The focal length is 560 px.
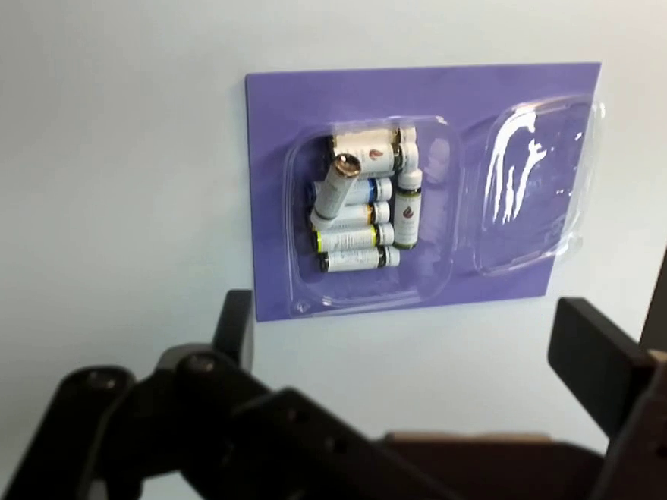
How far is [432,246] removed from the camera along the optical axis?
0.569m

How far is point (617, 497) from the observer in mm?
75

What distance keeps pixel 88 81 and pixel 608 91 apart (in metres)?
0.468

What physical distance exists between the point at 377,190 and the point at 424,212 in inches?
2.47

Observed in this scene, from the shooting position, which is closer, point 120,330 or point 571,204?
point 120,330

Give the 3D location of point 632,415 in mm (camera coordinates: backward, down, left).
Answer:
(-98, 28, -51)

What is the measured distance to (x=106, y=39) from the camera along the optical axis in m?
0.428

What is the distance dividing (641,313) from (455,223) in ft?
0.974

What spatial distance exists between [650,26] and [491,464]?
555mm

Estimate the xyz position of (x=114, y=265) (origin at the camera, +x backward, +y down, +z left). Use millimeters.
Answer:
(-519, 14, 208)

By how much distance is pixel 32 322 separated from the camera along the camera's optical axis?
1.735ft

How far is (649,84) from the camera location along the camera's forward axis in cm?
54.9

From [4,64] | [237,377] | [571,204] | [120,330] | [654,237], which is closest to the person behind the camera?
[237,377]

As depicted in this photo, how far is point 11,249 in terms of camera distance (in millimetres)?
490

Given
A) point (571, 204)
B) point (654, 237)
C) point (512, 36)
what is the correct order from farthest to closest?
1. point (654, 237)
2. point (571, 204)
3. point (512, 36)

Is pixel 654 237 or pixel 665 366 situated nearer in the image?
pixel 665 366

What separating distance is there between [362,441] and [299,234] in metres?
0.460

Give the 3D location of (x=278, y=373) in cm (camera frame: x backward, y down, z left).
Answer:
(-62.4, 13.9, 6.2)

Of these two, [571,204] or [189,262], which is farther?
[571,204]

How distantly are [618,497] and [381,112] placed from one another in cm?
45.3

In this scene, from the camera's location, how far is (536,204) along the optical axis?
58.4 centimetres

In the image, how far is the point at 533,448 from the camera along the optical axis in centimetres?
9.8

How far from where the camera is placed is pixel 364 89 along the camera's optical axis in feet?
1.602
